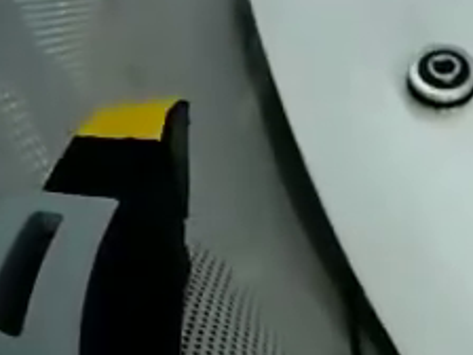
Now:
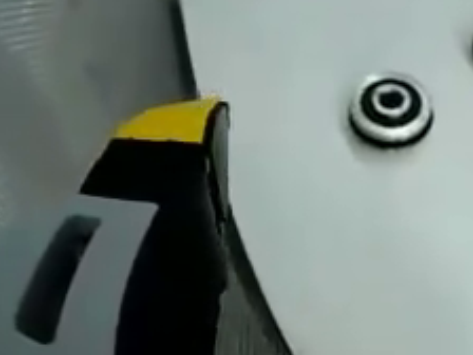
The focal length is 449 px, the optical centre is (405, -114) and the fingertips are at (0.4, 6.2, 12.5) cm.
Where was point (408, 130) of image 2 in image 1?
[459, 92]
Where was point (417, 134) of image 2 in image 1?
[466, 95]
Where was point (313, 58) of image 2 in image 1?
[370, 35]
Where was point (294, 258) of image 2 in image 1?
[365, 206]
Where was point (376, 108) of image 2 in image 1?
[432, 74]
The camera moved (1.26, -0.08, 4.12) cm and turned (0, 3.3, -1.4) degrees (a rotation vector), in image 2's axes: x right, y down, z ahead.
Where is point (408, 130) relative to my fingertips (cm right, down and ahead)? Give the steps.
In image 1: (459, 92)
Lens distortion: too large to triangulate
Depth by eye ~ 19.3 cm
Right of the camera ~ 0.2 cm
Down from the camera ~ 11.7 cm
From the fingertips = (right, down, depth) - fingertips = (0.2, 11.7, 19.3) - (0.4, 6.2, 12.5) = (-0.2, 5.5, 6.8) cm
Between the fingers? no
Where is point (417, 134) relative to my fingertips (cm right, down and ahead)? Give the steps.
In image 1: (466, 95)
Lens distortion: too large to triangulate
Depth by eye ~ 19.4 cm
Right of the camera ~ 0.6 cm
Down from the camera ~ 12.0 cm
From the fingertips = (right, down, depth) - fingertips = (0.6, 12.0, 19.4) - (0.4, 6.2, 12.5) = (0.2, 5.8, 6.9) cm
Between the fingers? no
